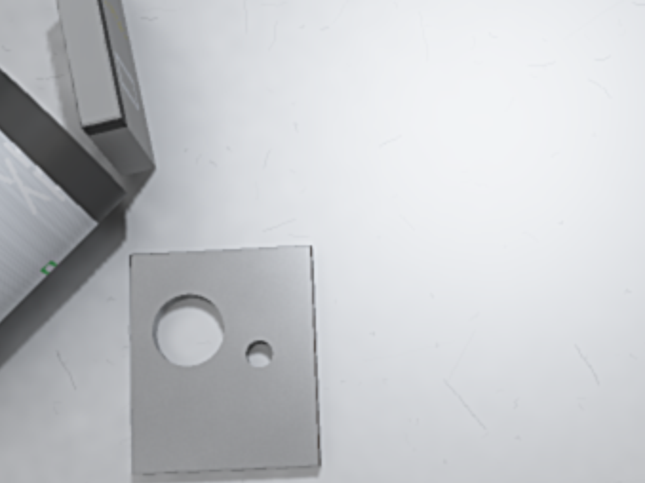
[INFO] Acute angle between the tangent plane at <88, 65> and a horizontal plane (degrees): 0°
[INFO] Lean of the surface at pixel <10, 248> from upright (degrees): 36°
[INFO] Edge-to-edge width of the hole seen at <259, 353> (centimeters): 1.0 centimetres
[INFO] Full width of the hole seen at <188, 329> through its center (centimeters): 2.6 centimetres
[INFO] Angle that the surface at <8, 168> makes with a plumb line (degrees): 71°
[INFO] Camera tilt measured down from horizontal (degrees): 76°
